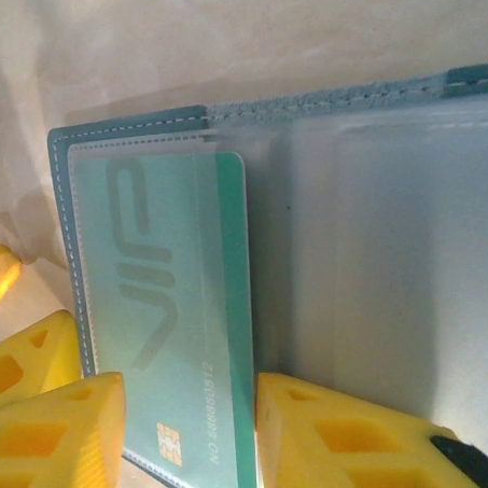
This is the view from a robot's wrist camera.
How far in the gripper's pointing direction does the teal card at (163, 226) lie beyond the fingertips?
1.9 cm

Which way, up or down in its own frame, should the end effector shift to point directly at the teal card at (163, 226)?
up

